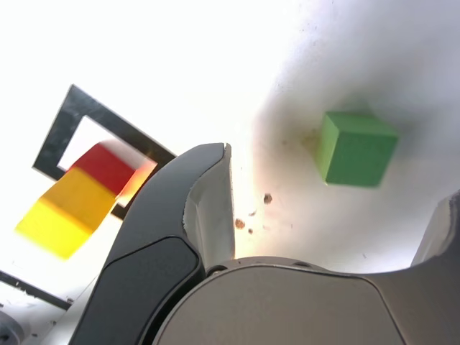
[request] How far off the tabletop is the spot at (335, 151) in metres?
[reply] 0.04
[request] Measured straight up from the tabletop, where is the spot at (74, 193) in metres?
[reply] 0.06
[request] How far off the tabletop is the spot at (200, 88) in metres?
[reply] 0.00
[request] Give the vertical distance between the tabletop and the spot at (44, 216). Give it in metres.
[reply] 0.08
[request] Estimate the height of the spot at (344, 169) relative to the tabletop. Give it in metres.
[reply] 0.04
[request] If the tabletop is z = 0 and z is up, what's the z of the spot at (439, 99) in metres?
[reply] 0.00
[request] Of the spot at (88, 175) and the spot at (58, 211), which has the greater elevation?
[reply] spot at (58, 211)
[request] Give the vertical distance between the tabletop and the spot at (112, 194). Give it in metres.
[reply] 0.04
